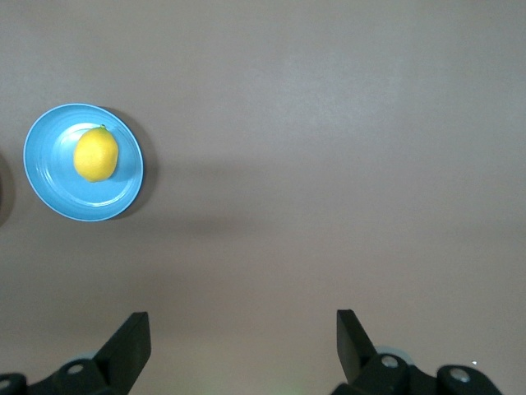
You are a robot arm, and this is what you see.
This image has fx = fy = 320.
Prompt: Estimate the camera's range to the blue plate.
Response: 54.0 cm

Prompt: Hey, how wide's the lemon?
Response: 7.6 cm

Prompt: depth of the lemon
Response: 48.7 cm

